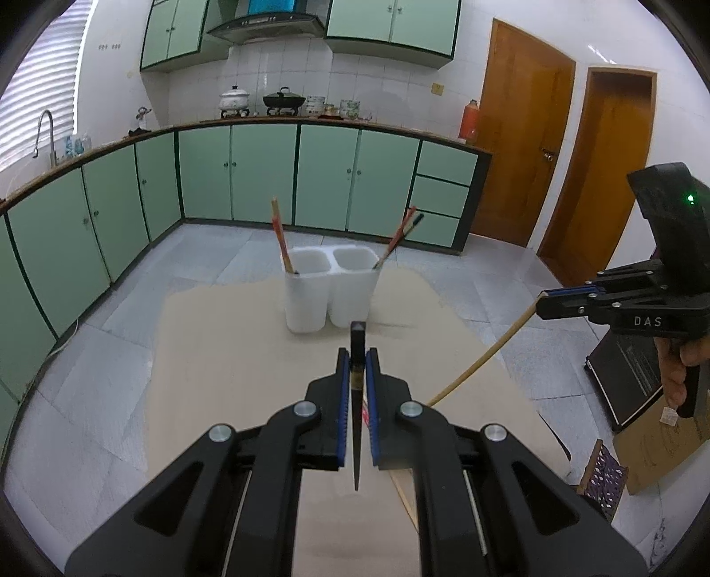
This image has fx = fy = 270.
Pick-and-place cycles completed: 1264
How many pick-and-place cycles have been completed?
1264 cycles
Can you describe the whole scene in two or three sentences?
A black gripper is in front of a beige surface, on which a white two-compartment holder contains a few slim red and dark items. Behind it is a kitchen with pale green cabinets, pots on the counter and two brown doors. On the right, a hand holds another black device that has a light brown stick at its tip.
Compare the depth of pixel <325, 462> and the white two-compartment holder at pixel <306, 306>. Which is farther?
The white two-compartment holder at pixel <306, 306> is the farther one.
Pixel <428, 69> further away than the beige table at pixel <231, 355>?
yes
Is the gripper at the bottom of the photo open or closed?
It is closed around a thin dark object.
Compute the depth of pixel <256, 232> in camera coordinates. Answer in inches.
About 70 inches from the camera.
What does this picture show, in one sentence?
A gripper holds a thin dark stick-like object over a beige surface in a kitchen, with a white two-compartment holder further back.
